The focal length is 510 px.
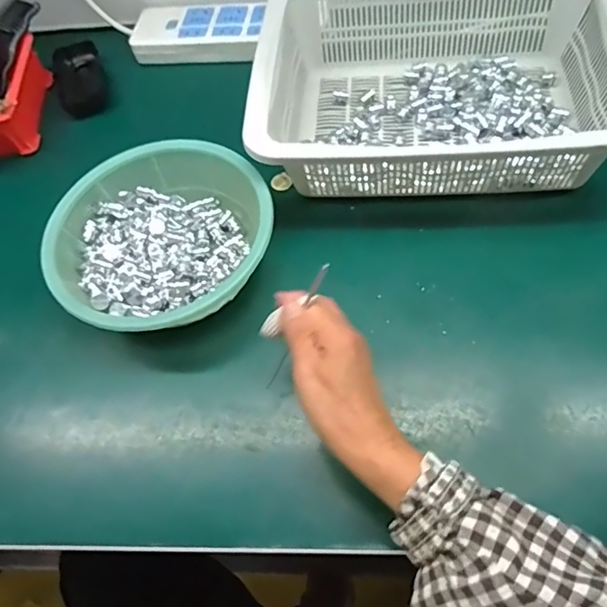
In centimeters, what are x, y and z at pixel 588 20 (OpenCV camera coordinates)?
(27.5, -27.2, 47.9)

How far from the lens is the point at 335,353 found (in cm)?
32.1

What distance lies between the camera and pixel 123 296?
17.10 inches

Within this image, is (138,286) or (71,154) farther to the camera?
(71,154)

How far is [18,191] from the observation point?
0.58 m

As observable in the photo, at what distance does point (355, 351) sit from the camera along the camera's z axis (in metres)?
0.32

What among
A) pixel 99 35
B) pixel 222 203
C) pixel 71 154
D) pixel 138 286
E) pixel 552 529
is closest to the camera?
pixel 552 529

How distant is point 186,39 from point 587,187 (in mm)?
478

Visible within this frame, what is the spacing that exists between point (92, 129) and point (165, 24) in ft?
0.51

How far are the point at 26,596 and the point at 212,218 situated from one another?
1.11 metres

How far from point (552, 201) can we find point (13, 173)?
57.2 centimetres

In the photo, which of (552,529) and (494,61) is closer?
(552,529)

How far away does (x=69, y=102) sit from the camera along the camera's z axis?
61.4cm

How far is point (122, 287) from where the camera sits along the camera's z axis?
0.45m

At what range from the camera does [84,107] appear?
0.61 m

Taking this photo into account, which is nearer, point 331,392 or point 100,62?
point 331,392

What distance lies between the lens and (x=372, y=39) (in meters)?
0.56

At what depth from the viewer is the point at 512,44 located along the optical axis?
1.774ft

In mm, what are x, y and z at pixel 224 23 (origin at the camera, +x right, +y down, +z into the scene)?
(-92, -332, 617)

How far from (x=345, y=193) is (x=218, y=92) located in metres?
0.26

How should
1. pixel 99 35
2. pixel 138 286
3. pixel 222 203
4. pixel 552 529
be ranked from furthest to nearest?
pixel 99 35
pixel 222 203
pixel 138 286
pixel 552 529

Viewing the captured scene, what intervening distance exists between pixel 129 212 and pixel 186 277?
0.10m

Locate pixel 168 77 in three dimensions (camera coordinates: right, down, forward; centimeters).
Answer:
(-16.6, -28.0, 64.8)
